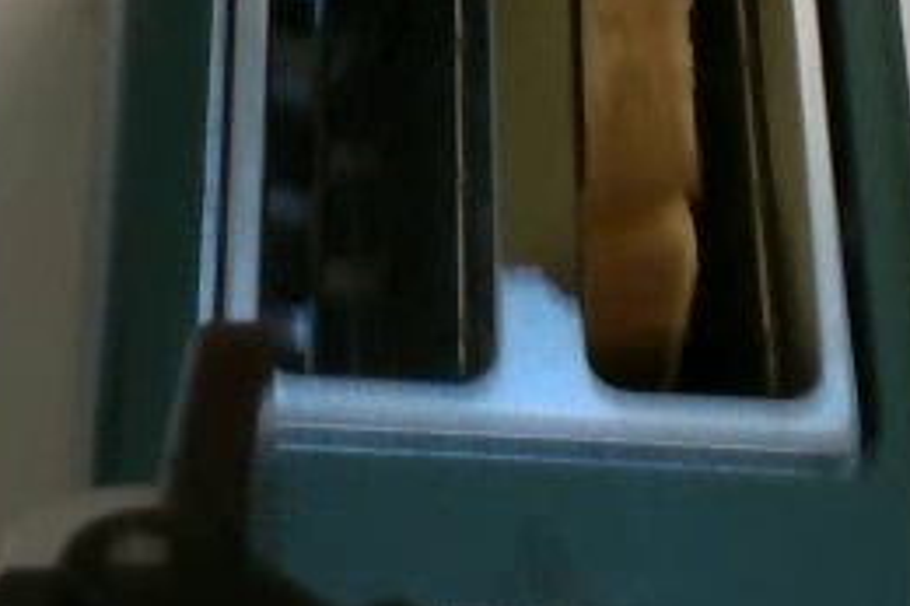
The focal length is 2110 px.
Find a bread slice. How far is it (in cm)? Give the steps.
Pixel: (638, 159)
Edges: (579, 17), (687, 13)
Size in pixels = sqrt((687 - 579)^2 + (17 - 13)^2) = 108 px
True size: about 1.4 cm
Distance from the camera = focal length * true size / size in pixels = 2110 * 1.4 / 108 = 27.4 cm
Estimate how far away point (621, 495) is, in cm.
29.4
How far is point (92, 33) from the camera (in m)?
0.487
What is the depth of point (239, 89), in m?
0.318
